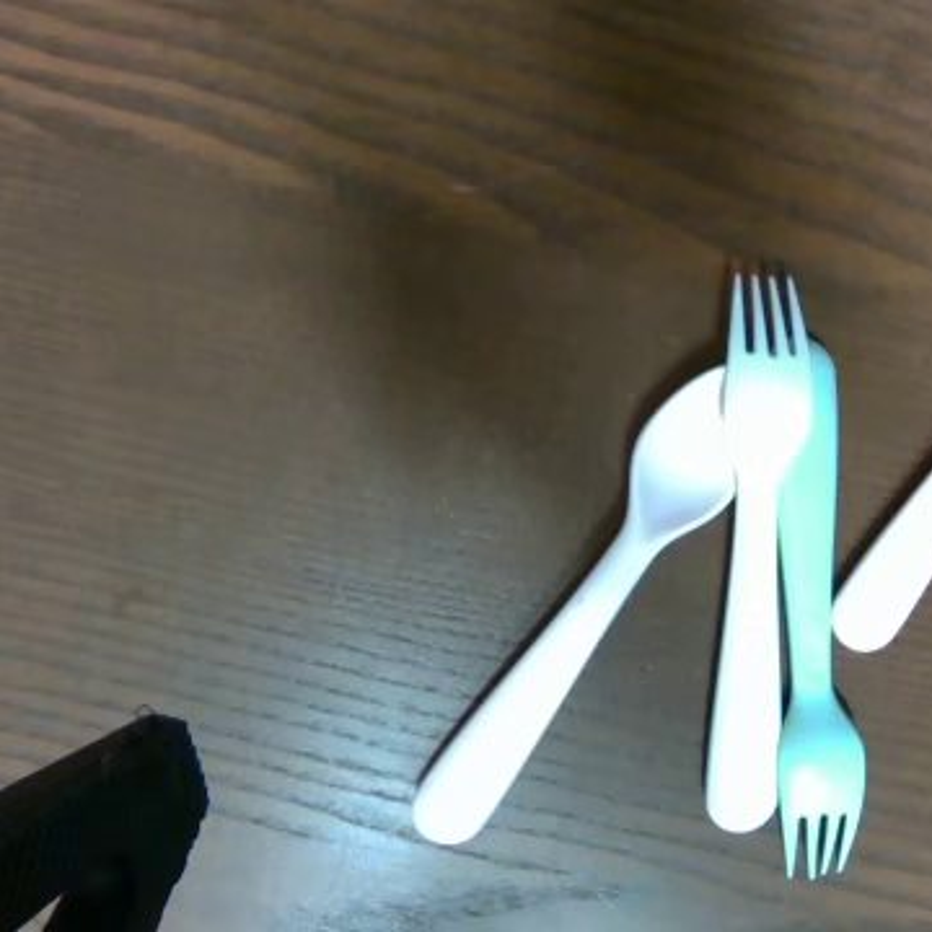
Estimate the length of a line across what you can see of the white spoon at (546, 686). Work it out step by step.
Physical size ≈ 14.4 cm
Edge pixels: (448, 842), (721, 411)
Apparent size = √((721 − 448)² + (842 − 411)²) = 510 px
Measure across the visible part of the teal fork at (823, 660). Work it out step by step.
Physical size ≈ 15.6 cm
Edge pixels: (823, 348), (823, 873)
Apparent size = 873 − 348 = 525 px
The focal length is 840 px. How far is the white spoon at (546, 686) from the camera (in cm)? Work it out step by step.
Distance = focal length × physical size ÷ apparent size = 840 × 14.4 ÷ 510 = 23.7 cm
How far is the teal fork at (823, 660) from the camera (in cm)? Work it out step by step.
Distance = focal length × physical size ÷ apparent size = 840 × 15.6 ÷ 525 = 25.0 cm
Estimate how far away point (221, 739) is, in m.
0.234
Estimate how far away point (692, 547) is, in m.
0.247
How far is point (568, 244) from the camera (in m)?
0.241
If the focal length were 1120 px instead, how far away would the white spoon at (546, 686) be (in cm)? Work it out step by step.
Distance = focal length × physical size ÷ apparent size = 1120 × 14.4 ÷ 510 = 31.6 cm
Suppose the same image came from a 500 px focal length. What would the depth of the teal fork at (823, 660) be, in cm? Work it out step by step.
Distance = focal length × physical size ÷ apparent size = 500 × 15.6 ÷ 525 = 14.9 cm
